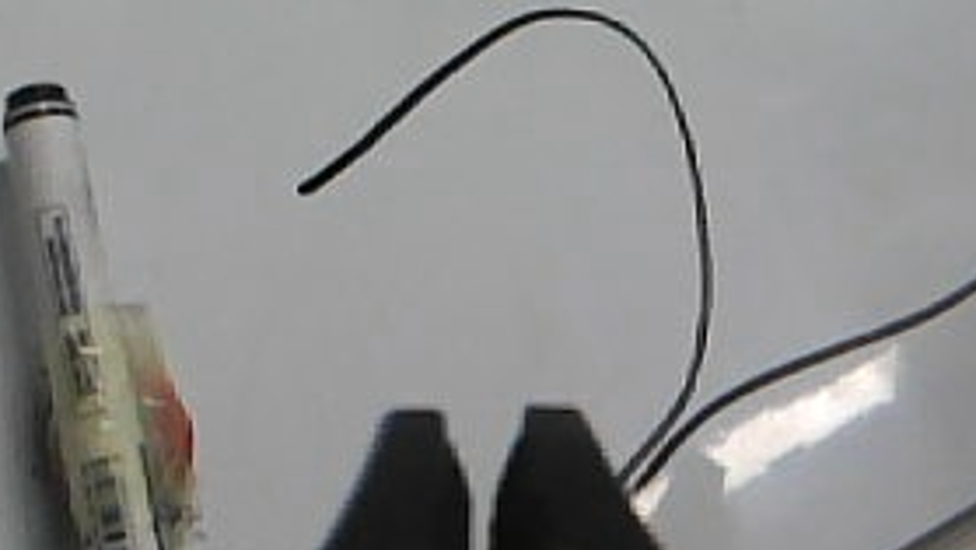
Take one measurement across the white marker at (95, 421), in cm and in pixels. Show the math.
True size ≈ 1.7 cm
Edge pixels: (53, 430), (139, 413)
Size in the image = sqrt((139 - 53)^2 + (430 - 413)^2) = 88 px
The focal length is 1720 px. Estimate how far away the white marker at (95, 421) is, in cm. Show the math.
Depth = focal length * true size / size in the image = 1720 * 1.7 / 88 = 33.2 cm
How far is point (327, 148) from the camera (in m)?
0.410
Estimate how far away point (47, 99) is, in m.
0.363
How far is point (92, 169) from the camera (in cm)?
37.8
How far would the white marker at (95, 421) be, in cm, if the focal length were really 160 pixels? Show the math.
Depth = focal length * true size / size in the image = 160 * 1.7 / 88 = 3.1 cm
